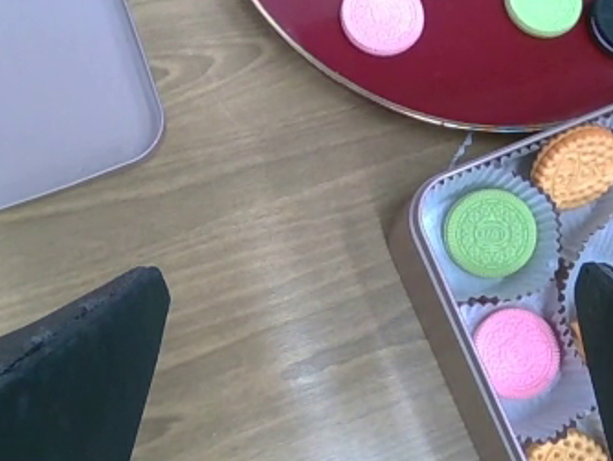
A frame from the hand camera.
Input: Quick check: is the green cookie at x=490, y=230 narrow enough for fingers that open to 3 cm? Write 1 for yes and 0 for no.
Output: 0
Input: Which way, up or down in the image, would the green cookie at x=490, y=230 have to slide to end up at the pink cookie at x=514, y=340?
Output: Down
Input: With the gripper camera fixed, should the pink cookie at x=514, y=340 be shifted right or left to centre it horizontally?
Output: Left
